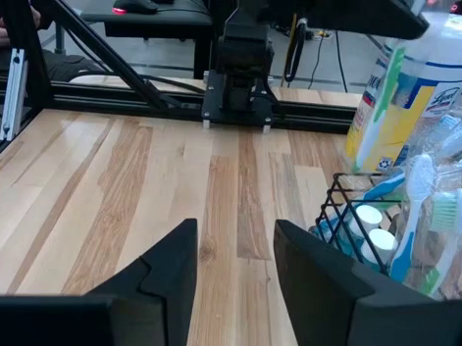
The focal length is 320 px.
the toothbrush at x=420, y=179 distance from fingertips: 16.5 centimeters
